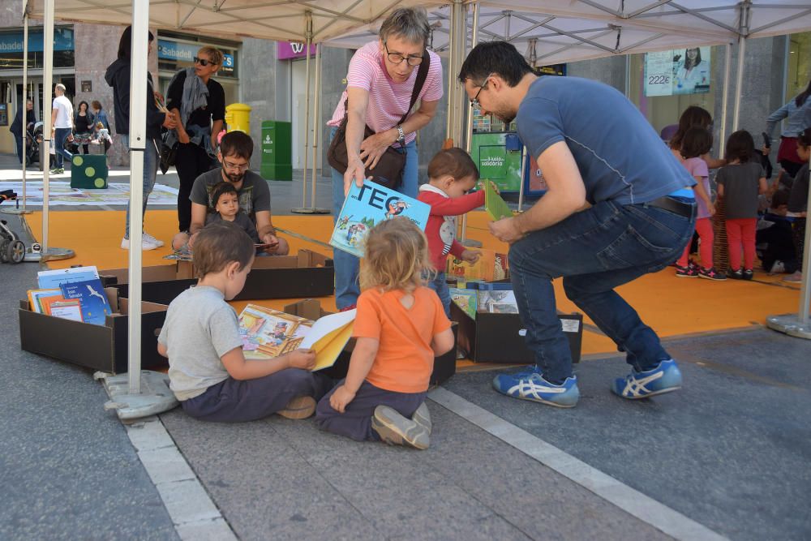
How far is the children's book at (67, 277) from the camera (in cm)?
379.3
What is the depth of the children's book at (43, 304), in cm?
365.0
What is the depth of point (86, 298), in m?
3.75
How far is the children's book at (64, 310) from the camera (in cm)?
368.6
